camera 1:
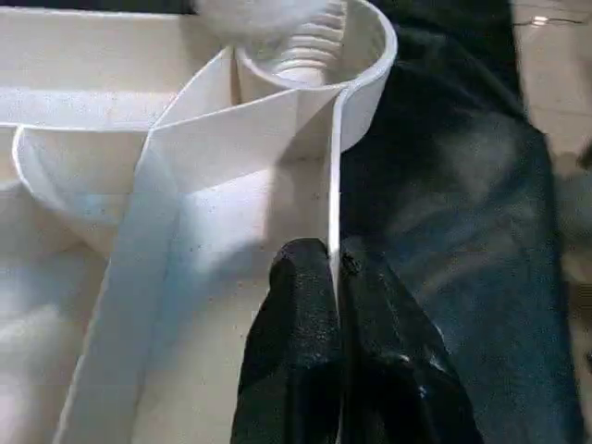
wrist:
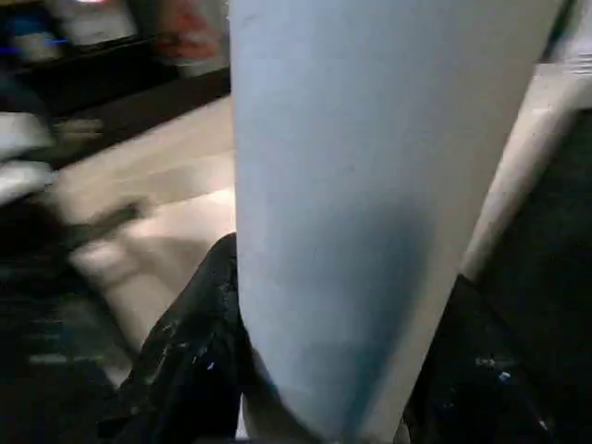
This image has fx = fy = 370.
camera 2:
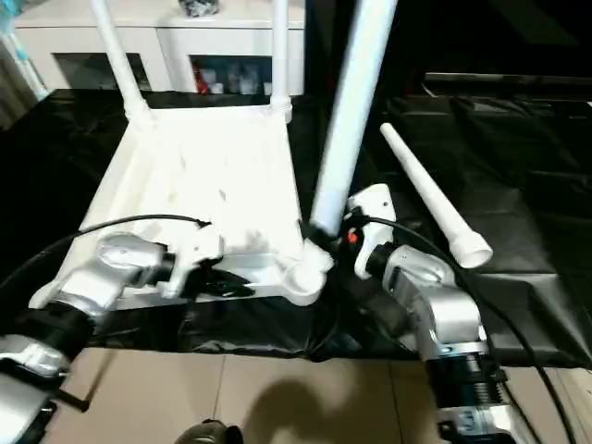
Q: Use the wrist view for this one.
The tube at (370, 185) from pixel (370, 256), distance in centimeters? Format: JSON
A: {"estimate_cm": 1.1}
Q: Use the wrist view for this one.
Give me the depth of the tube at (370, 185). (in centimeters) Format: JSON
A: {"estimate_cm": 4.6}
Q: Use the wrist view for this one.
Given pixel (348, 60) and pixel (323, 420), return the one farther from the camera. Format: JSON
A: {"estimate": "pixel (323, 420)"}
